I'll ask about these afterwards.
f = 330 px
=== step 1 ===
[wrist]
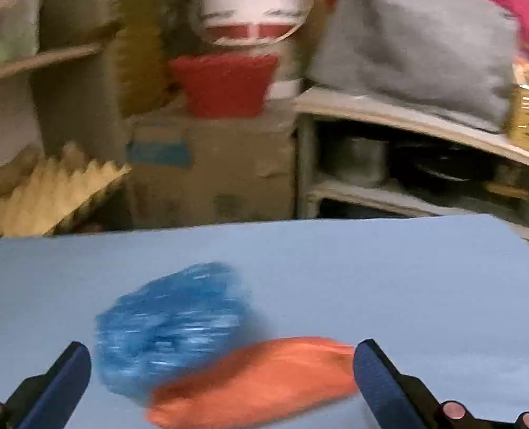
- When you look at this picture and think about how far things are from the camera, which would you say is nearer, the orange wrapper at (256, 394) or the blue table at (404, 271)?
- The orange wrapper.
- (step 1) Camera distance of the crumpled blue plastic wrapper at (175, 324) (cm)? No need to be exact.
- About 16 cm.
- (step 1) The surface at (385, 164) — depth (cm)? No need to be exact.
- About 74 cm.
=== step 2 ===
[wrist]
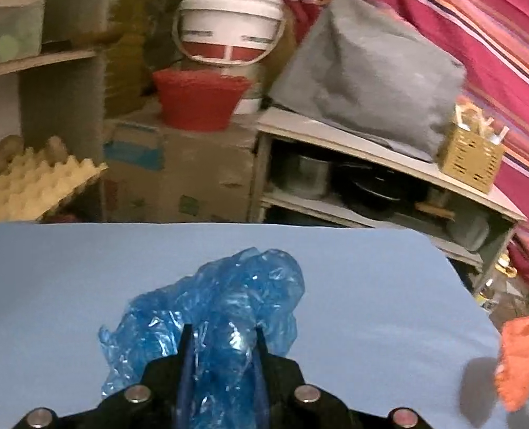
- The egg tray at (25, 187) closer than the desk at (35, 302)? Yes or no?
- No.
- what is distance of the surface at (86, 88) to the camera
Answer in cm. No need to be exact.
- About 59 cm.
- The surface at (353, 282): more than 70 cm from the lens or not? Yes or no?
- No.
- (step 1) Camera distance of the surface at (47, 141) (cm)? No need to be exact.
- About 66 cm.
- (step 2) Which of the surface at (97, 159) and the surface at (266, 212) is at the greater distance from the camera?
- The surface at (266, 212).
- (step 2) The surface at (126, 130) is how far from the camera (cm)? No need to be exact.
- About 67 cm.
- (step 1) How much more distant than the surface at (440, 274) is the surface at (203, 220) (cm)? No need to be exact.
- About 39 cm.
